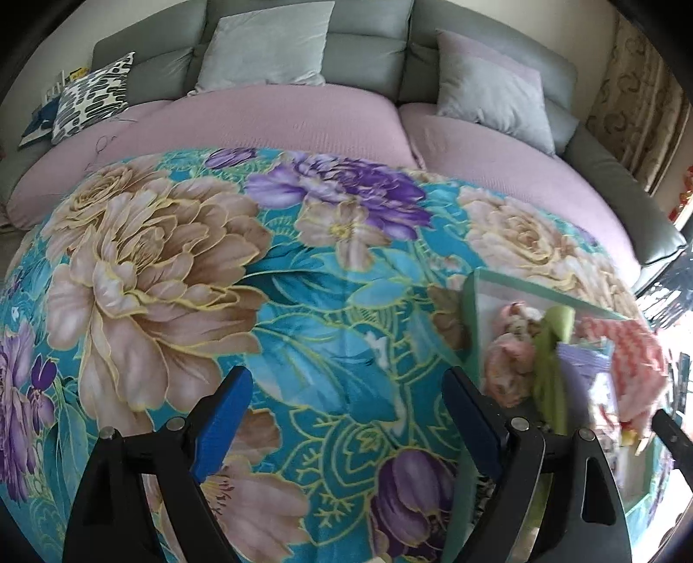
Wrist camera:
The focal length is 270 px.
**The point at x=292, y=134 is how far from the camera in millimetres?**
It's about 353 mm away.

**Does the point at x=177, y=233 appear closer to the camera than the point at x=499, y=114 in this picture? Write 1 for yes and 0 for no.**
1

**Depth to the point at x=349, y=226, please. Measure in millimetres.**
The point at x=349, y=226 sits about 238 mm away.

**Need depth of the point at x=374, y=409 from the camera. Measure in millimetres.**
Roughly 155 mm from the viewpoint.

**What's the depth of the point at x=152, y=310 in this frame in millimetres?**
It's roughly 168 mm from the lens.

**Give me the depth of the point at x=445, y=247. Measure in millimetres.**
The camera is 240 mm from the point at x=445, y=247.

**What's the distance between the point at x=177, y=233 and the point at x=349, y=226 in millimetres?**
They're about 165 mm apart.

